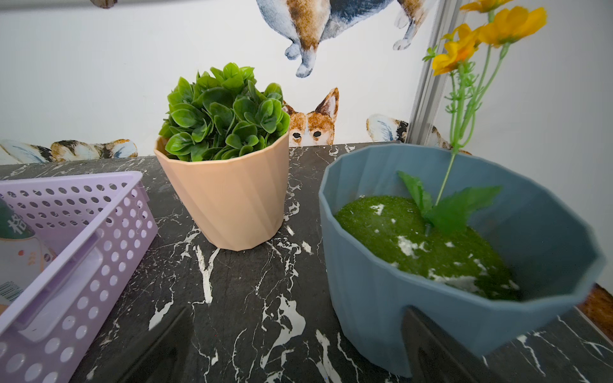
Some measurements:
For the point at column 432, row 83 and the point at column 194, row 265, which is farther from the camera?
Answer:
point at column 432, row 83
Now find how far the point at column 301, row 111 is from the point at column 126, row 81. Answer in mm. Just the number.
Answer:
362
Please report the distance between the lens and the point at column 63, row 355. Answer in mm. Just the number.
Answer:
159
